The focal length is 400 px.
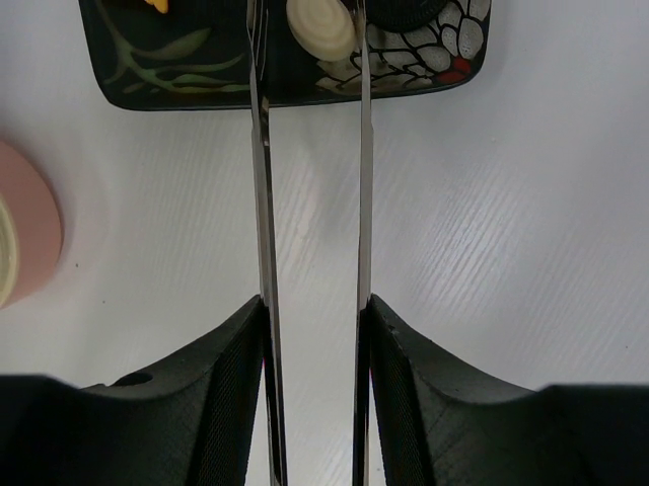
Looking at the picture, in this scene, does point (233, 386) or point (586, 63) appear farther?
point (586, 63)

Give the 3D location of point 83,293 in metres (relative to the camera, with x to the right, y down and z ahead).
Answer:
(-0.162, 0.031, 0.265)

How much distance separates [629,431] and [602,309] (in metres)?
0.245

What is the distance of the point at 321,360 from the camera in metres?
0.260

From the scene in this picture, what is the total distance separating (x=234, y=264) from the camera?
24.8 centimetres

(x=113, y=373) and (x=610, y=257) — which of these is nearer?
(x=610, y=257)

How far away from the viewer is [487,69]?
0.203 meters

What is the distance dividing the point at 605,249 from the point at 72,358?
13.92 inches

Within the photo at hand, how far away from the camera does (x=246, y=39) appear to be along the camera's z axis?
20.1cm

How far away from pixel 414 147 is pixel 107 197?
18.6 cm

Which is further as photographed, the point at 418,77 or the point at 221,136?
the point at 221,136

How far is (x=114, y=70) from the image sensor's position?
19.6cm

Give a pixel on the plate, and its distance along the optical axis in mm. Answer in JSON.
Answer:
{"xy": [172, 86], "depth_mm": 200}

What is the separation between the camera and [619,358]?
0.239 metres

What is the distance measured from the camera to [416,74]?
0.606 ft

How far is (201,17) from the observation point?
0.658 ft

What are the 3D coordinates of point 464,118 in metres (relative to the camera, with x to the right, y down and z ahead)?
(0.075, -0.068, 0.210)

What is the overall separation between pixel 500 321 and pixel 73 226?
0.274 meters
